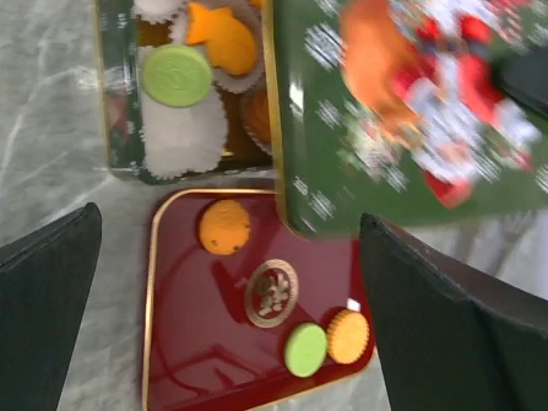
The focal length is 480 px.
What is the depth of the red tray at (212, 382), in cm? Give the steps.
Physical span ≈ 16.9 cm
Edges: (258, 189), (258, 406)
Span in the image = 406 − 189 = 217 px
Depth = focal length × physical span ÷ span in the image = 480 × 16.9 ÷ 217 = 37.4 cm
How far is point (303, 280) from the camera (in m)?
0.412
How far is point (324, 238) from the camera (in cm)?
22.3
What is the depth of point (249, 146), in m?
0.339
